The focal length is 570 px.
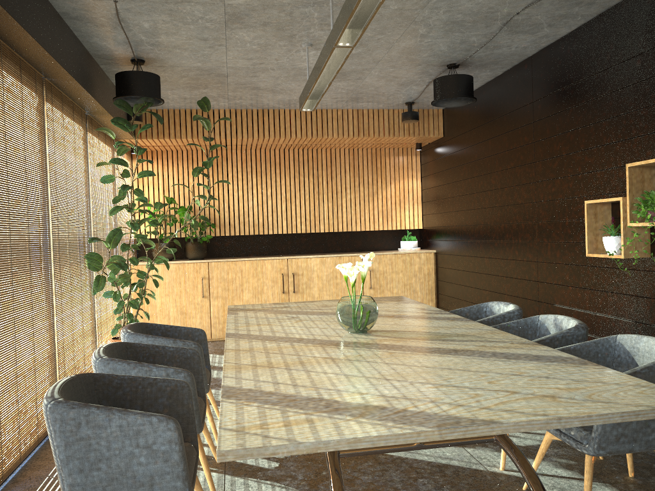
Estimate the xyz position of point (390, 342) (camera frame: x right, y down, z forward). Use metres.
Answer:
(0.39, 0.60, 3.51)

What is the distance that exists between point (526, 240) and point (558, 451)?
295 centimetres

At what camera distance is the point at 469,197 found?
26.3 ft

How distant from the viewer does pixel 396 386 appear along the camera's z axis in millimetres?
2506

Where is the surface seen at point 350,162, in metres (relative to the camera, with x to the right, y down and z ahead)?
(0.39, -1.43, 9.79)

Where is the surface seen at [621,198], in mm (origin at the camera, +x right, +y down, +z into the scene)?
(2346, -375, 4528)

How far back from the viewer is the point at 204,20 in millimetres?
4909

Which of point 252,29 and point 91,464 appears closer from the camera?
point 91,464

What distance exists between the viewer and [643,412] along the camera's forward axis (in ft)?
6.81

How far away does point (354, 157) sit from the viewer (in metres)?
9.83

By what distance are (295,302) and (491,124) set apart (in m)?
3.55

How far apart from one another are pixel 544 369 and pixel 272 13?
3.63 meters

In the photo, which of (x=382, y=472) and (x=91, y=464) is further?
(x=382, y=472)

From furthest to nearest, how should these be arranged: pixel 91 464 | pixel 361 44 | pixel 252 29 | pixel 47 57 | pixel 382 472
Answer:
pixel 361 44 > pixel 252 29 > pixel 47 57 > pixel 382 472 > pixel 91 464

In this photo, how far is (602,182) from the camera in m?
5.12

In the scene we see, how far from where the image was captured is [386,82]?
23.4 feet

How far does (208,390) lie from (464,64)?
458cm

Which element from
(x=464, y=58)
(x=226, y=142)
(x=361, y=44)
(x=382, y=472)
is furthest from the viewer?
(x=226, y=142)

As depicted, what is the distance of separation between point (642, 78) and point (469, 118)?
3.39 m

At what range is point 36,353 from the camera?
4.50 meters

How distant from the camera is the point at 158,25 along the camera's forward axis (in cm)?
497

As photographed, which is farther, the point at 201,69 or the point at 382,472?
the point at 201,69

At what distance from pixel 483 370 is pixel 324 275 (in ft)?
21.2
